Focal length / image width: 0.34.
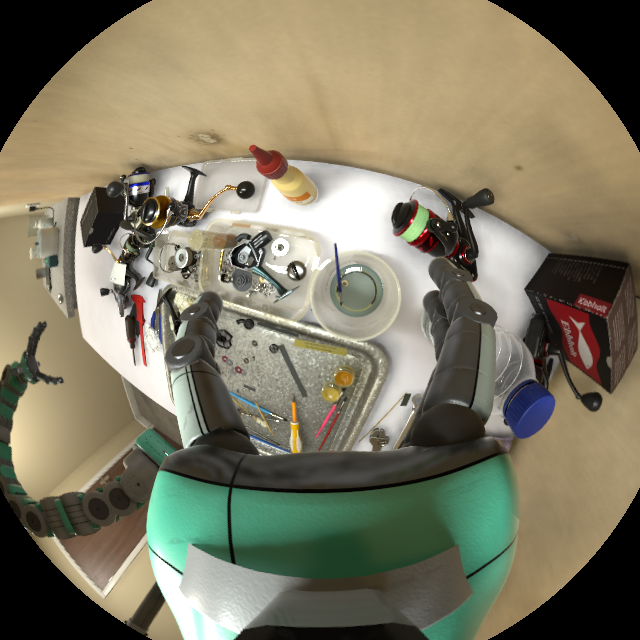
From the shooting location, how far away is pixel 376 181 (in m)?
0.229

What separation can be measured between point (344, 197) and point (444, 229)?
0.440 feet

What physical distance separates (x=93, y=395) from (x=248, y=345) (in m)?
2.449

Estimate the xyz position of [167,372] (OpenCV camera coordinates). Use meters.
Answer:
(-0.320, 0.110, 0.371)

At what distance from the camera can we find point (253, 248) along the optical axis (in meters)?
0.280

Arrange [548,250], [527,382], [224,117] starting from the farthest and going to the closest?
1. [548,250]
2. [224,117]
3. [527,382]

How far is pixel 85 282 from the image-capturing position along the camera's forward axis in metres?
0.427

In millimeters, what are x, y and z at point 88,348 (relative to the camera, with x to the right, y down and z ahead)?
(-2139, 263, 1177)

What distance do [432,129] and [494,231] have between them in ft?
0.615

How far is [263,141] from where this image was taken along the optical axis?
18.8 centimetres

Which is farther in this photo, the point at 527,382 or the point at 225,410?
the point at 527,382

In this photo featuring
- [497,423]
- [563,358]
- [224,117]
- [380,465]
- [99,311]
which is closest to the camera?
[380,465]

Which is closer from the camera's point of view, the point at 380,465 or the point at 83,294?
the point at 380,465

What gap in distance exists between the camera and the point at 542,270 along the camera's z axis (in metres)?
0.193

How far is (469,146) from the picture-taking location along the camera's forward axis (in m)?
0.102

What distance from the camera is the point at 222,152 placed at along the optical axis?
0.222 metres

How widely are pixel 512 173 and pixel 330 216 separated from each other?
21.4 centimetres

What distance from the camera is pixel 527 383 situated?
8.1 cm

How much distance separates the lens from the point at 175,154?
0.693 ft

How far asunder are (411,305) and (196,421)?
26.8 cm

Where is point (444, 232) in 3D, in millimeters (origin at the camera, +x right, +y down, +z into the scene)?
(118, -83, 171)

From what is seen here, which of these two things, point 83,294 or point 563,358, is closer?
point 563,358

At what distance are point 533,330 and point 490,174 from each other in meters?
0.225
